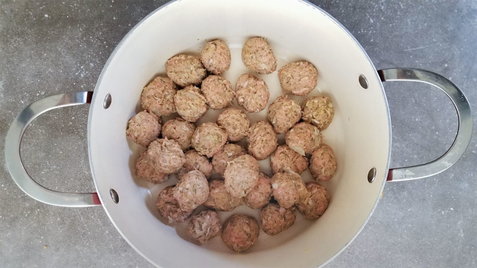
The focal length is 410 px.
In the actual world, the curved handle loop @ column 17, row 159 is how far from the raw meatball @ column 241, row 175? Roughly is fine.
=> 192 mm
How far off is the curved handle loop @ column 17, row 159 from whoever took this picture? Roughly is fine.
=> 330 mm
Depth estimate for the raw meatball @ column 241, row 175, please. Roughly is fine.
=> 388 mm
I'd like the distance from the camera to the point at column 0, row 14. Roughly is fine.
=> 479 mm
